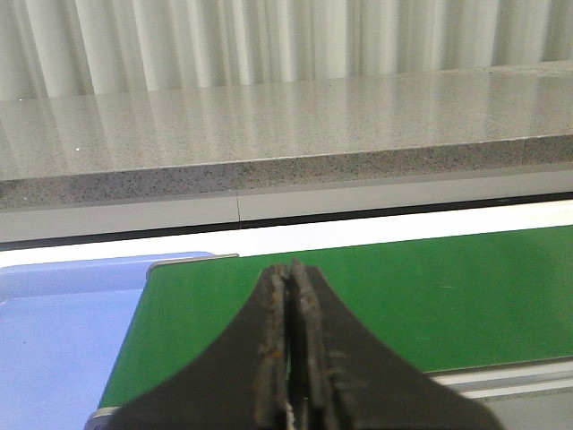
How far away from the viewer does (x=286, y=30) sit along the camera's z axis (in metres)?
0.951

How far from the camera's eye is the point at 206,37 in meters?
0.953

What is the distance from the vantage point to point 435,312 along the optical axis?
11.64 inches

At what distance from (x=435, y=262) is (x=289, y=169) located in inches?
9.16

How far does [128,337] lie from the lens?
0.288 m

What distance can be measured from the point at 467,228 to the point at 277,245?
0.226m

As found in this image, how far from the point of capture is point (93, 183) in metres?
0.517

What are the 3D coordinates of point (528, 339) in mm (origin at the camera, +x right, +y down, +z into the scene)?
(145, 86, 268)

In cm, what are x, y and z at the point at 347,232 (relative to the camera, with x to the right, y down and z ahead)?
(7.4, 4.3, 53.5)

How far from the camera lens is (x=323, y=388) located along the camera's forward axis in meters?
0.060

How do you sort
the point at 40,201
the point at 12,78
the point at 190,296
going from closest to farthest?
the point at 190,296
the point at 40,201
the point at 12,78

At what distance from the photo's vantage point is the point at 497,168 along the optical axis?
0.560 metres

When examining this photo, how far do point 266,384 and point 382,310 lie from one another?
254 mm

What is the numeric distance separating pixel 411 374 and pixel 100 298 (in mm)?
424

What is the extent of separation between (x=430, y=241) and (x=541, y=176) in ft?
0.939

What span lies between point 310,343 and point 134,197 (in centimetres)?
49.2

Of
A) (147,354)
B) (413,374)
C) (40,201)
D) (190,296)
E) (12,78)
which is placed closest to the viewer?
(413,374)

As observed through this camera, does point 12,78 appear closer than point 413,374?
No

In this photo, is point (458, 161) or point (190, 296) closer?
point (190, 296)

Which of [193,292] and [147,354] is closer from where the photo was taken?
[147,354]

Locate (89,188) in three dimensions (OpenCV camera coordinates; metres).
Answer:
(-0.231, -0.010, 0.519)

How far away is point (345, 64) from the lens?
38.59 inches

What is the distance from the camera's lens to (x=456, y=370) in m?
0.252
